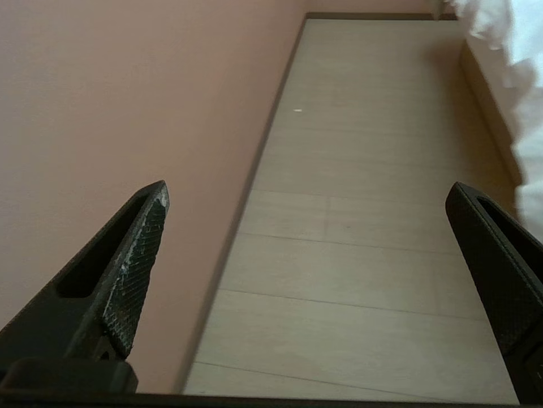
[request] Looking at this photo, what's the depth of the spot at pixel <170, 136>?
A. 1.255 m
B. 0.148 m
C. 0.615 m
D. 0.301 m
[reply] C.
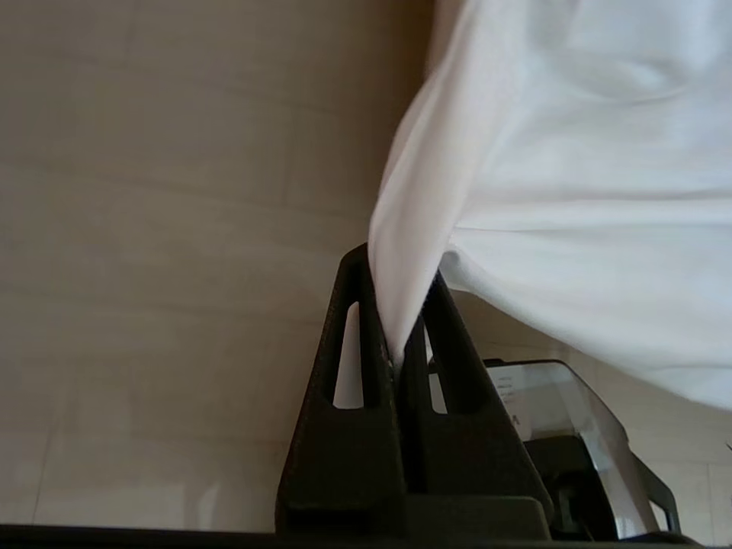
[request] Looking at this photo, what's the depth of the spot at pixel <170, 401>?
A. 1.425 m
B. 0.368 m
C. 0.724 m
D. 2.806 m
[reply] C.
